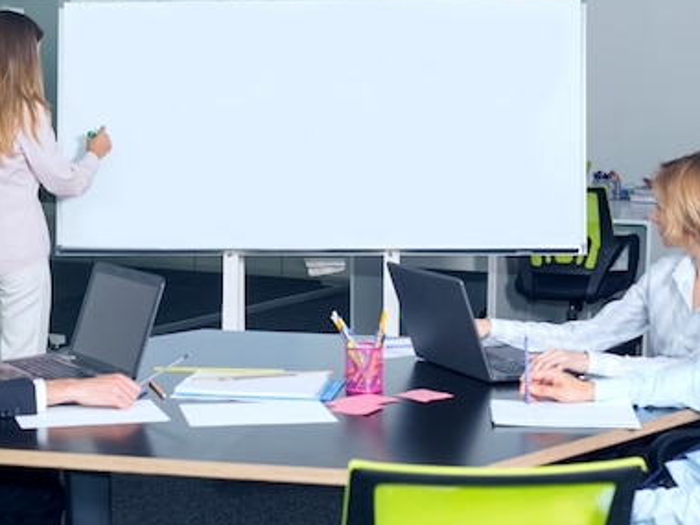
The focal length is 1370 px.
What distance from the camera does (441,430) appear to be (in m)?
2.67

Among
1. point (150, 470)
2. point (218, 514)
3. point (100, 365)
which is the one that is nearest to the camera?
point (150, 470)

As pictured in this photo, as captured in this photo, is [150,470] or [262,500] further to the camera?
[262,500]

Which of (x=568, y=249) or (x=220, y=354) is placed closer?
(x=220, y=354)

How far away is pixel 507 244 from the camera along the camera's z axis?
15.7 feet

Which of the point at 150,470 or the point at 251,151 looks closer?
the point at 150,470

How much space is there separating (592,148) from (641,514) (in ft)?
21.2

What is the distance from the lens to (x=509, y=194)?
4763 millimetres

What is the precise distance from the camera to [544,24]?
4.74 meters

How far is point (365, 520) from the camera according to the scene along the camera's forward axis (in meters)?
1.92

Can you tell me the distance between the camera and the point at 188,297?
7.51m

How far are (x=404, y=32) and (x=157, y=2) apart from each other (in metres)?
0.86

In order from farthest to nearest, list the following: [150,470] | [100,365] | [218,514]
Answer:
[218,514] → [100,365] → [150,470]

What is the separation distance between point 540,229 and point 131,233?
1.42 m

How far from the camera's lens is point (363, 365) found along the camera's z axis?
9.68 feet

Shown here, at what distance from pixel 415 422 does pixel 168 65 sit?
2341mm

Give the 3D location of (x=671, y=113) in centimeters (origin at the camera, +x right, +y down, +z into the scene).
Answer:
(196, -91, 845)

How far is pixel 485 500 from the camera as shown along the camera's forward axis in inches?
75.0

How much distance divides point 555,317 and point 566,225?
100 inches

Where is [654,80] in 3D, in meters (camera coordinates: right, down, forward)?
(1.86, -1.12, 8.47)

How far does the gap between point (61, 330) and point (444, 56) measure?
295cm

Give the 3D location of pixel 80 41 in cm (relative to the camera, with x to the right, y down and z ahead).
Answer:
(-93, -76, 467)

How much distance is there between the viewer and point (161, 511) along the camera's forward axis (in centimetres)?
433
